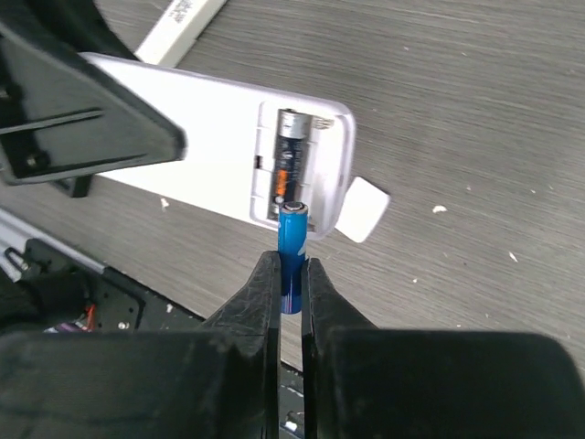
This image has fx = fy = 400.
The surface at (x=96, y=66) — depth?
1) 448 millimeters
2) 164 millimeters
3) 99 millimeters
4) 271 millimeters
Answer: 2
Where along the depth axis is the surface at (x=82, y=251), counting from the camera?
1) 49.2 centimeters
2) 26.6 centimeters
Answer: 1
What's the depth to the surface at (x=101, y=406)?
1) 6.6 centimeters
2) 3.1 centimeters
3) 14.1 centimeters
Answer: 2
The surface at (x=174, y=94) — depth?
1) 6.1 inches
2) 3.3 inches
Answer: 1
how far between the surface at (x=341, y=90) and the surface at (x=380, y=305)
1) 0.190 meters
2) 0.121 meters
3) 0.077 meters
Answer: 1
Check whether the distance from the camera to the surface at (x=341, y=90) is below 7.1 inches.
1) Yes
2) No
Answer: 2
